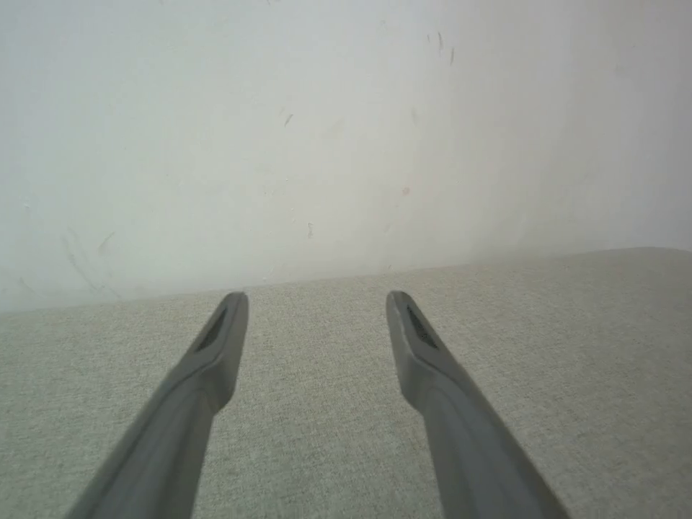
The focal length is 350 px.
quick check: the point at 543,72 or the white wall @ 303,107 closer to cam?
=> white wall @ 303,107
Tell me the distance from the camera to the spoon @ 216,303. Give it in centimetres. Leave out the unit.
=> not in the image
